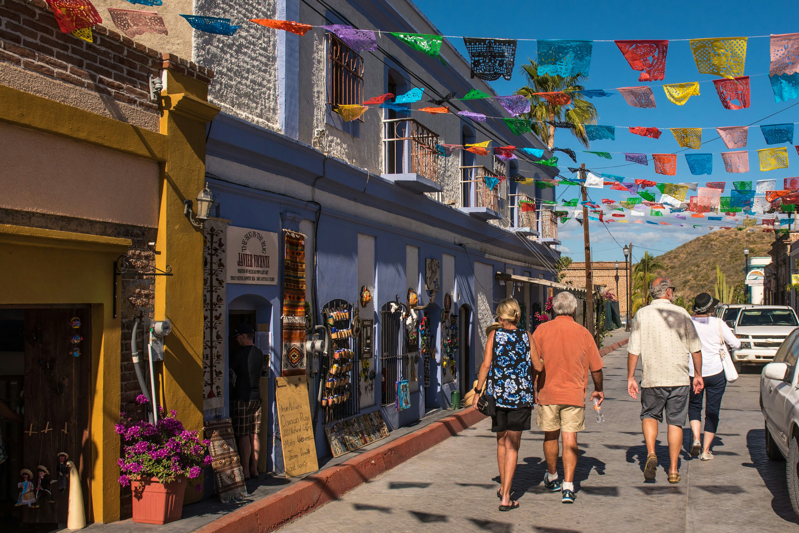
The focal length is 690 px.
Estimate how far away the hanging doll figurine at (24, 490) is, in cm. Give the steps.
Opposite edges: (27, 469), (23, 505)
Real size: about 27.6 cm
Size in pixels = sqrt((27 - 23)^2 + (505 - 469)^2) = 36 px
Distance from the camera = focal length * real size / size in pixels = 690 * 27.6 / 36 = 529.0 cm
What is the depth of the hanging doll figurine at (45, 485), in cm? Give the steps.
Opposite edges: (39, 465), (38, 504)
Real size: about 31.0 cm
Size in pixels = sqrt((39 - 38)^2 + (504 - 465)^2) = 39 px
Distance from the camera = focal length * real size / size in pixels = 690 * 31.0 / 39 = 548.5 cm
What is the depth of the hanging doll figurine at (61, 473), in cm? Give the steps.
Opposite edges: (63, 451), (61, 494)
Real size: about 32.9 cm
Size in pixels = sqrt((63 - 61)^2 + (494 - 451)^2) = 43 px
Distance from the camera = focal length * real size / size in pixels = 690 * 32.9 / 43 = 527.9 cm
